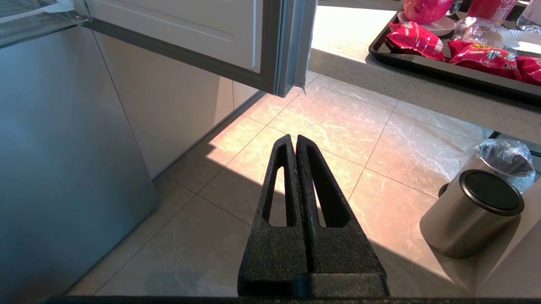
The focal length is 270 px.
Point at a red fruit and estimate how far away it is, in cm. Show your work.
Position in the image: (421, 16)
Opposite edges: (404, 12), (446, 12)
Size in the image = 446 - 404 = 42 px
Actual size ≈ 7.5 cm
Distance = focal length * actual size / size in the image = 270 * 7.5 / 42 = 48.2 cm
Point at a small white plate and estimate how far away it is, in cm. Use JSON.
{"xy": [442, 26], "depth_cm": 51.1}
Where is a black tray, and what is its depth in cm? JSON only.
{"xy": [521, 92], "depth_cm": 31.0}
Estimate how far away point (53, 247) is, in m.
0.783
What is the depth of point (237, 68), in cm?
42.0
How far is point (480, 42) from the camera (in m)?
0.420
